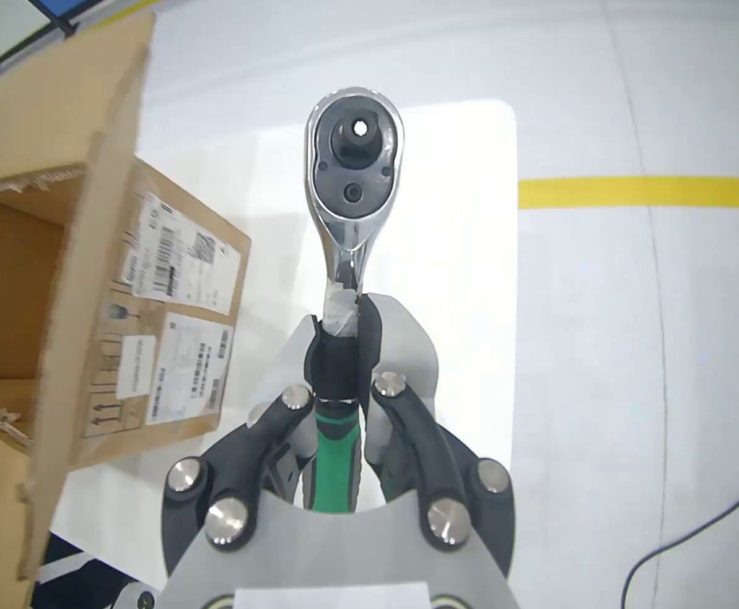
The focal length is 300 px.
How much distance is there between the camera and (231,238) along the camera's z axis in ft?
1.058

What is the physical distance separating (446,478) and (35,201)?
501mm

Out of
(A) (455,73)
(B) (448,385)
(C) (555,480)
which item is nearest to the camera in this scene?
(B) (448,385)

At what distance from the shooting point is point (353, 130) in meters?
0.097

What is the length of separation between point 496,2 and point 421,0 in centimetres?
30.3

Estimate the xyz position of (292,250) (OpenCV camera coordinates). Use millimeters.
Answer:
(-92, -60, 346)

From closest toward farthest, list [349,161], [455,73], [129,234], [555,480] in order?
[349,161] < [129,234] < [555,480] < [455,73]

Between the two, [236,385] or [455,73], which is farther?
[455,73]

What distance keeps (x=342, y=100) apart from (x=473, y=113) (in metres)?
0.291

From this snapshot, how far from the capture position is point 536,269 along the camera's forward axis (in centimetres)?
80.9

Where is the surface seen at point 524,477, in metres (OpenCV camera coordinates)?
(0.370, 0.417, 0.729)

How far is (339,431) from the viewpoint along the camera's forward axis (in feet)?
0.405

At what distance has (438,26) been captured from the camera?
1.117 meters

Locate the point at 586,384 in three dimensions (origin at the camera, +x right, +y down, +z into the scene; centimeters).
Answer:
(52.6, 19.8, 74.2)

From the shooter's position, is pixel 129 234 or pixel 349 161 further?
pixel 129 234

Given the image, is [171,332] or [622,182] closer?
[171,332]

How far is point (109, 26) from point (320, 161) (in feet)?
1.010

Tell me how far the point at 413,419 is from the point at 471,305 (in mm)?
235

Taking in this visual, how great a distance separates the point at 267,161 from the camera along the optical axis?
36.9 cm

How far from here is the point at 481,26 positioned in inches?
42.28

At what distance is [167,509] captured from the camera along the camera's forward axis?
6.1 cm

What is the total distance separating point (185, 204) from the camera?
0.840 feet

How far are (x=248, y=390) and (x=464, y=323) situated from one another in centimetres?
24.5
